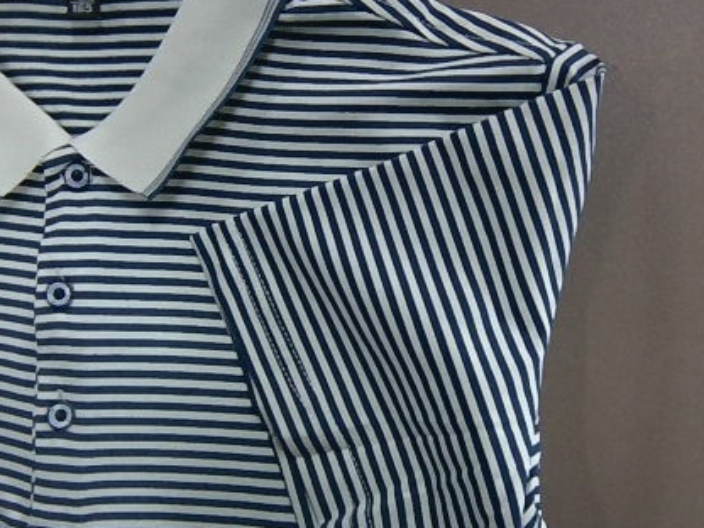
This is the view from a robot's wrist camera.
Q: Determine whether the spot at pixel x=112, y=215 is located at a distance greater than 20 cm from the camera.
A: Yes.
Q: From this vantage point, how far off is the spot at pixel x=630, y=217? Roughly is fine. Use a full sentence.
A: From the viewpoint of this photo, the spot at pixel x=630, y=217 is 30 cm away.
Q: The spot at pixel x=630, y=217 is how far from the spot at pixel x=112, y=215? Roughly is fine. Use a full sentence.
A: Taking depth into account, the spot at pixel x=112, y=215 and the spot at pixel x=630, y=217 are 21 cm apart.
